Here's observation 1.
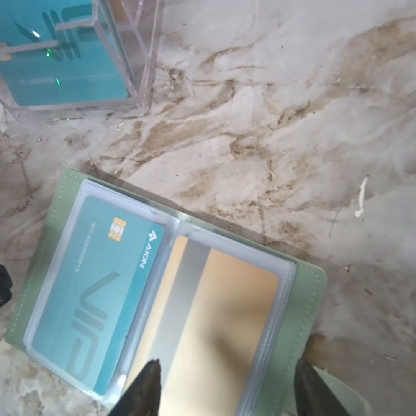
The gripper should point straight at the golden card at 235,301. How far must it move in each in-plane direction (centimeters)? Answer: 0.5 right, 0.5 up
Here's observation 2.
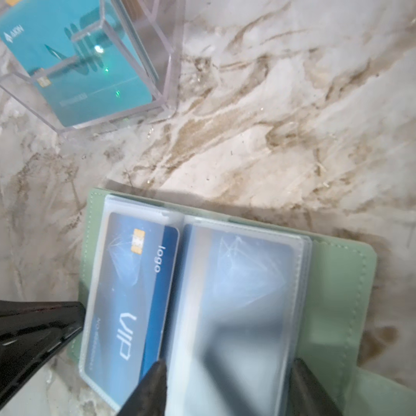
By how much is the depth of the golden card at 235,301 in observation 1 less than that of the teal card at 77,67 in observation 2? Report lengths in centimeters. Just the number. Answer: 2.2
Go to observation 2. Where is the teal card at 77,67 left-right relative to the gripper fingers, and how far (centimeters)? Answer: 8.1 left
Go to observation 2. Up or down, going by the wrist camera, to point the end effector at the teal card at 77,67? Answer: up
